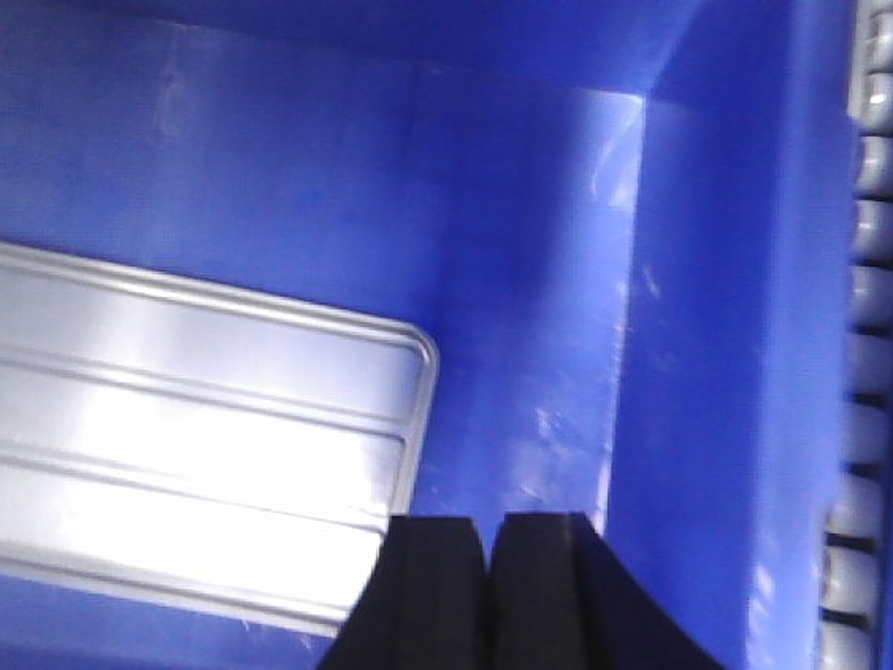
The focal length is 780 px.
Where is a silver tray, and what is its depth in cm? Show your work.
Position in the image: (191, 443)
Endpoints: (147, 598), (208, 285)
Size in the image = sqrt((208 - 147)**2 + (598 - 285)**2) = 319 px
True size ~ 14.3 cm
Depth = focal length * true size / size in the image = 780 * 14.3 / 319 = 35.0 cm
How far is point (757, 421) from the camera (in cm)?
18.6
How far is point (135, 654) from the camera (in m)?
0.337
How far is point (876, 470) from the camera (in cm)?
37.6
